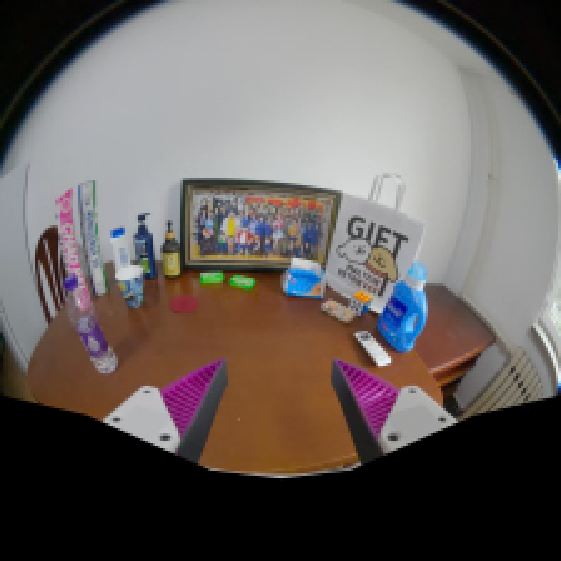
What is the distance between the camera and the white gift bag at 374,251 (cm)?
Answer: 64.9 cm.
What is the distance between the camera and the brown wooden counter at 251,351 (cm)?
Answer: 49.5 cm.
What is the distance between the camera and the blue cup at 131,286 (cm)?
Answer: 50.2 cm.
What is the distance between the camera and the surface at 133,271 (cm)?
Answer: 55.8 cm.
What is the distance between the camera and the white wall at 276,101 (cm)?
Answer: 62.1 cm.
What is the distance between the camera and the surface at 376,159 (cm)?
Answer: 78.7 cm.
